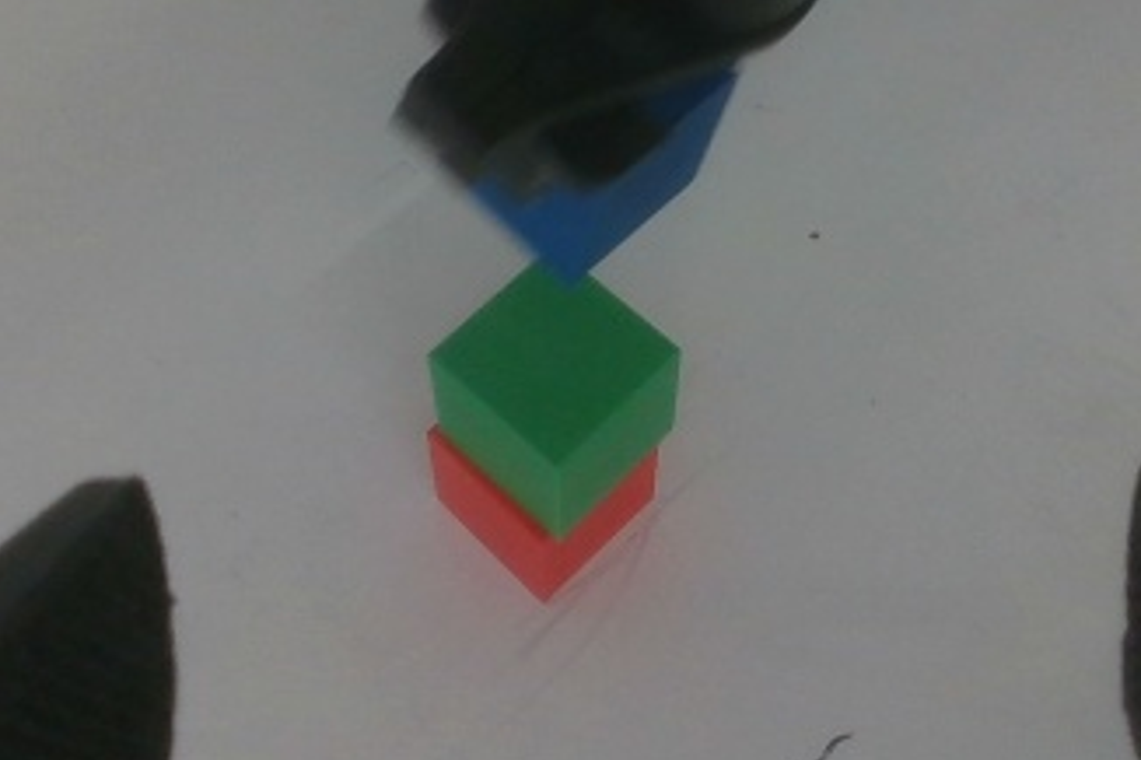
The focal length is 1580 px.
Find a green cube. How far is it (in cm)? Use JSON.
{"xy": [558, 369], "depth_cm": 43.5}
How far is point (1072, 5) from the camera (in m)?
0.664
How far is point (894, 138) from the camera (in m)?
0.628
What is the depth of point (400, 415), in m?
0.554
